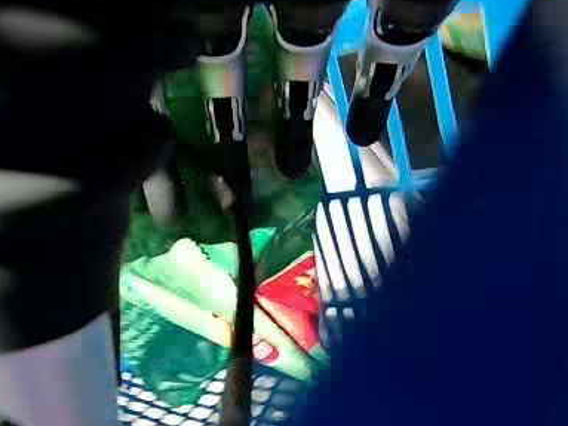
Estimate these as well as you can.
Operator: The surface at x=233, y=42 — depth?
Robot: 13.6 centimeters
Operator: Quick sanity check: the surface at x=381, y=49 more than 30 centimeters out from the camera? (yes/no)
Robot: No
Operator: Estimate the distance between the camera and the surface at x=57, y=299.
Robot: 5.9 centimeters
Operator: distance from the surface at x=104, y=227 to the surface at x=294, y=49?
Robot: 9.7 centimeters
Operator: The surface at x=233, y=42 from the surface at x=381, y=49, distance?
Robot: 4.1 centimeters
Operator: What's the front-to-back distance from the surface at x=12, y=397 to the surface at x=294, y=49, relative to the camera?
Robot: 7.6 centimeters
